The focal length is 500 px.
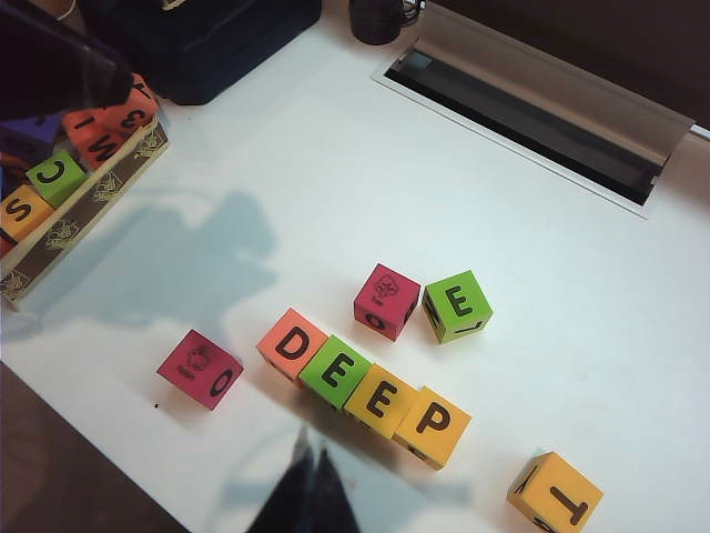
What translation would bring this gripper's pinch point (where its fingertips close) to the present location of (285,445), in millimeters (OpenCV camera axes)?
(-65, 138, 395)

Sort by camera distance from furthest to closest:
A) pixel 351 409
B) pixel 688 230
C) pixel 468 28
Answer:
pixel 468 28
pixel 688 230
pixel 351 409

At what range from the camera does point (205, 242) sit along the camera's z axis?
590mm

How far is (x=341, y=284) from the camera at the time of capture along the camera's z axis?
1.851ft

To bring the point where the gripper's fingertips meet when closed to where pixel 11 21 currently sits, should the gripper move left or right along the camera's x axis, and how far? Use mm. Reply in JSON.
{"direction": "left", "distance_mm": 83}

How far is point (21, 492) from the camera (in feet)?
3.791

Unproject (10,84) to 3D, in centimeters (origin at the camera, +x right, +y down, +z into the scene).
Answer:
(-9.6, -4.9, 13.9)

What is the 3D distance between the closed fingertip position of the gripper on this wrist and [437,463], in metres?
0.379

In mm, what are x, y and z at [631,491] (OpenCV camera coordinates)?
(251, 210, 469)

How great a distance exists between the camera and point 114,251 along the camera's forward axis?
586mm

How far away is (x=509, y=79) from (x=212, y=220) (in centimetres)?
43.7

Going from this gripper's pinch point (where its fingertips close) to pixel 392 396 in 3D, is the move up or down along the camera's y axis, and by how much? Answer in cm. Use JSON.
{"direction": "down", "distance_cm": 8.3}

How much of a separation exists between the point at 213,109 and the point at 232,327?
0.312 metres

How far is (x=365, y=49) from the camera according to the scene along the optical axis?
72.3cm

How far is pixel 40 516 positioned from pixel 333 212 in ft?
3.525

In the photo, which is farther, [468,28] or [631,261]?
[468,28]

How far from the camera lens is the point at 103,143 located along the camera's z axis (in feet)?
1.999

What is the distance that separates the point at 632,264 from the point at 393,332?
0.287 meters

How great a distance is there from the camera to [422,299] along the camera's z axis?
0.547 meters

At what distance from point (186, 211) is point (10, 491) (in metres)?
1.001

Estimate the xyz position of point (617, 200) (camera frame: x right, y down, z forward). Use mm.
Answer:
(306, -77, 607)

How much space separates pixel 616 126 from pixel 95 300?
25.99 inches

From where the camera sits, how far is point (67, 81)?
5.81 inches

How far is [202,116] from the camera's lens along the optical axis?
67.4 cm

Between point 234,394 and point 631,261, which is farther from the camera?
point 631,261

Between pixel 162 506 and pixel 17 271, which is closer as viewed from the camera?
pixel 162 506

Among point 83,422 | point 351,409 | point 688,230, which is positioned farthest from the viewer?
point 688,230
